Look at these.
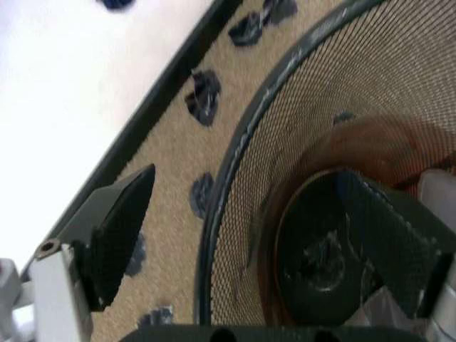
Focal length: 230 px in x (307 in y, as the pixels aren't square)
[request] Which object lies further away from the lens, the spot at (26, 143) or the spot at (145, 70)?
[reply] the spot at (145, 70)
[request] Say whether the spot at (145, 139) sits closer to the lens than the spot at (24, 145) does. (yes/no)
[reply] no
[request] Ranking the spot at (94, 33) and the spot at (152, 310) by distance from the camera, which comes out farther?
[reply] the spot at (152, 310)
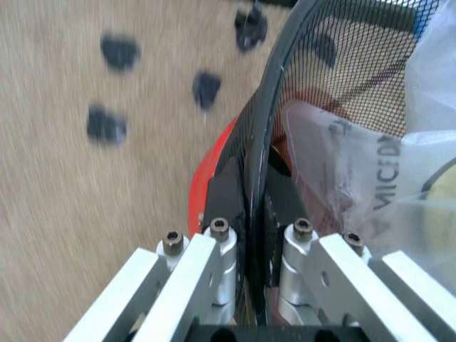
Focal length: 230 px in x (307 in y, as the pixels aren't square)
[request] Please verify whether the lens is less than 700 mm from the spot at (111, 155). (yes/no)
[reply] yes
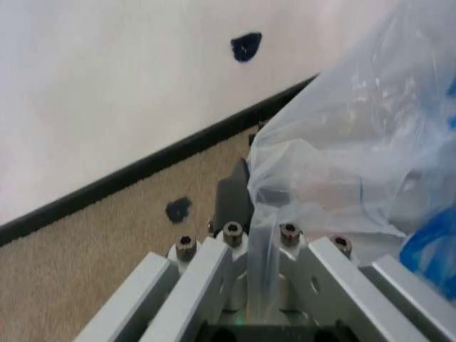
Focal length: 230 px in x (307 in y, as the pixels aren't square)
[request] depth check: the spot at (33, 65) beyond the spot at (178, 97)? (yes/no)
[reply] no
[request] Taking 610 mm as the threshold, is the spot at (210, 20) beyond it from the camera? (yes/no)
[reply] no
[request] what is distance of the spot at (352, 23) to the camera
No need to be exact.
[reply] ~523 mm
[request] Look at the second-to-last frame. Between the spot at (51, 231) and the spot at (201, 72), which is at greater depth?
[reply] the spot at (201, 72)
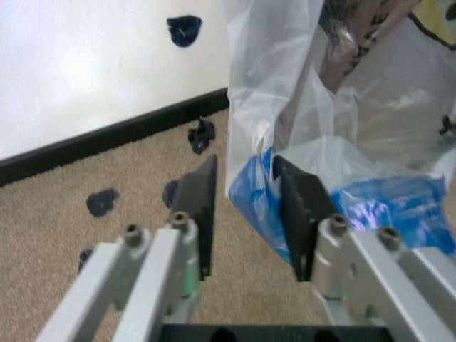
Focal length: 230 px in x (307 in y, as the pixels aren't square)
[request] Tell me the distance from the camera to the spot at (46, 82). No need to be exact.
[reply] ~403 mm
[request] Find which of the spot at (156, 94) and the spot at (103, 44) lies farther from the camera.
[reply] the spot at (156, 94)
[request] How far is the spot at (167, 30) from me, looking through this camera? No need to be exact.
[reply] ~430 mm
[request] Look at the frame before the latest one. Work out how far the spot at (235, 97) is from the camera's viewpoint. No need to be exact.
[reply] ~545 mm
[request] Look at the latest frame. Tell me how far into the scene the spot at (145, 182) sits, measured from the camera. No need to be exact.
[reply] ~505 mm
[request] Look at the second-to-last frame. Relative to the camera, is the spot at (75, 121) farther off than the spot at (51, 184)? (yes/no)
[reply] no
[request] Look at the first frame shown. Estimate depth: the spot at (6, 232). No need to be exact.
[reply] ~324 mm
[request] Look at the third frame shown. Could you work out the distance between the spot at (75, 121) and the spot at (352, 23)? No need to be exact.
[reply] ~619 mm
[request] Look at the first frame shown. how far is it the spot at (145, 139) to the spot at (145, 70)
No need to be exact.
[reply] ~107 mm
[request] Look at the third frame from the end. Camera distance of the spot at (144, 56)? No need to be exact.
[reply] ~398 mm
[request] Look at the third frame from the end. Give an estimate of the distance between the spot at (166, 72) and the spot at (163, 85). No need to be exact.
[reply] ~20 mm
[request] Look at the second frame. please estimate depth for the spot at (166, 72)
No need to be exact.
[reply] ~408 mm
